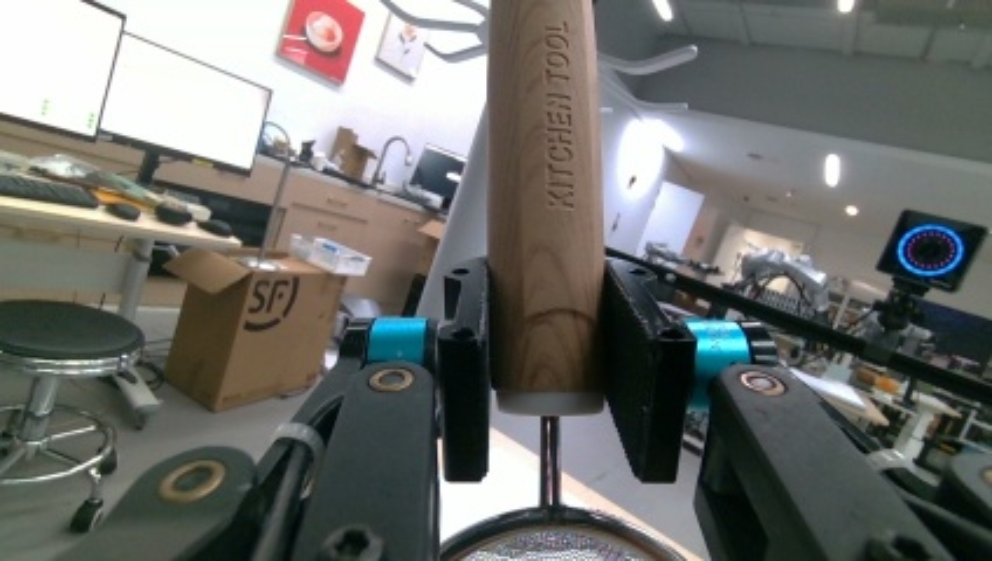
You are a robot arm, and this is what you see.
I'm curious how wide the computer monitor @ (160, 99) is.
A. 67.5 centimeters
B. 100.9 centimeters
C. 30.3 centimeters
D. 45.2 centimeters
C.
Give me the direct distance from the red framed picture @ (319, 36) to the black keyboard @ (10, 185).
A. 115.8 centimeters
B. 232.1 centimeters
B.
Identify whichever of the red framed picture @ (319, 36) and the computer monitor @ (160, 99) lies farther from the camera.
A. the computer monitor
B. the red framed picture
B.
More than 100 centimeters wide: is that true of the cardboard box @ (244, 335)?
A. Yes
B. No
B.
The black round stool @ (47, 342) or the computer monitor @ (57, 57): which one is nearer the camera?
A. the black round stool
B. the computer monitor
A.
